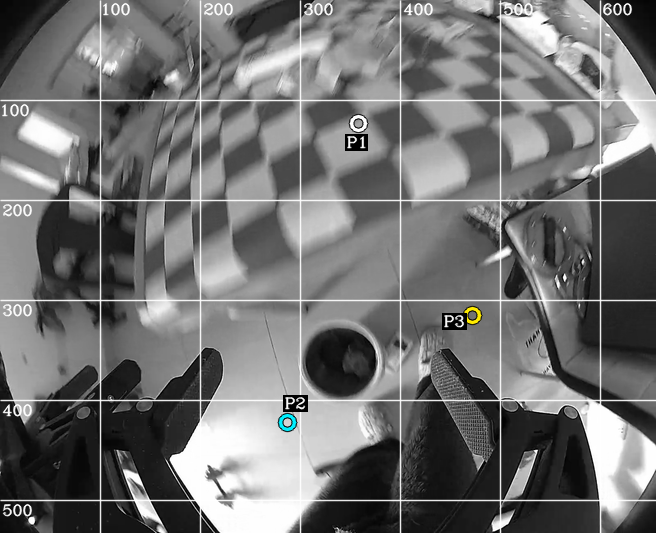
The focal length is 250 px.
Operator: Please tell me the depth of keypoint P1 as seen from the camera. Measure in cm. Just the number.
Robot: 29.3
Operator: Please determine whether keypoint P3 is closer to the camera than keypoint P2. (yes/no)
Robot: Yes.
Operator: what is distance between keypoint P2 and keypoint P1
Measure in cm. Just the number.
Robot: 113.0
